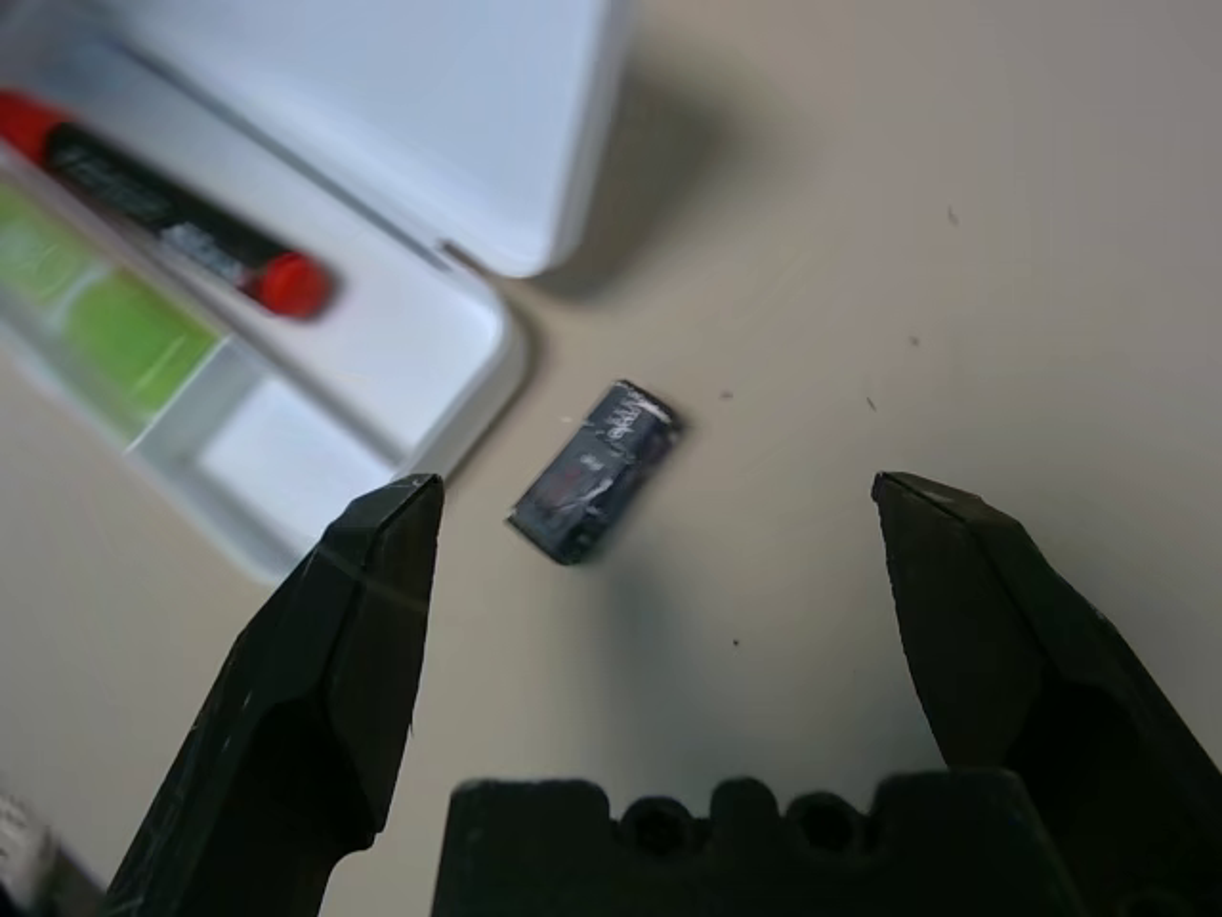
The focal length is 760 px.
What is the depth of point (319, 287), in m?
0.20
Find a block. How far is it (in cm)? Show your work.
Position in the image: (590, 470)
Opposite edges: (538, 549), (660, 399)
Span in the image = √((660 - 538)² + (549 - 399)²) = 193 px
Real span ≈ 4.3 cm
Depth = focal length · real span / span in the image = 760 · 4.3 / 193 = 16.9 cm
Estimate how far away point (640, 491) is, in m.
0.18
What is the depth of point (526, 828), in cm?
6.0
